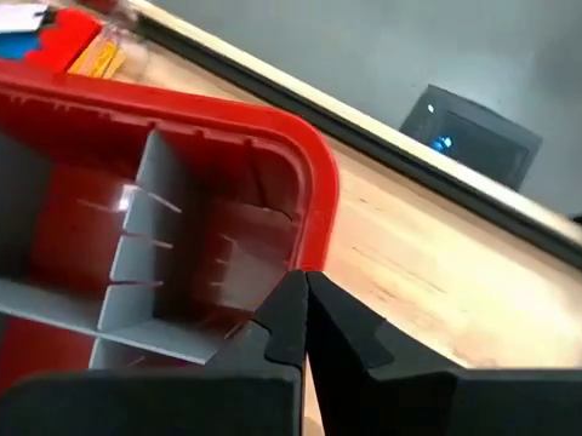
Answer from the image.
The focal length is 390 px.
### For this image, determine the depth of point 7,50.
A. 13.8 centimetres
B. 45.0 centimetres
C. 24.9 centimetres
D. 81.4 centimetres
B

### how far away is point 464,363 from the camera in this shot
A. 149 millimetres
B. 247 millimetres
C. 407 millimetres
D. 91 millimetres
C

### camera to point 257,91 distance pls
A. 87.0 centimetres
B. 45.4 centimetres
B

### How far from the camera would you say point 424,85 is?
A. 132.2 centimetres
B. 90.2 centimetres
A

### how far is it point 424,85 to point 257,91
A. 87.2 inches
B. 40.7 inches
B

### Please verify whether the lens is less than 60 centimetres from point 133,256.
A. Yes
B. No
A

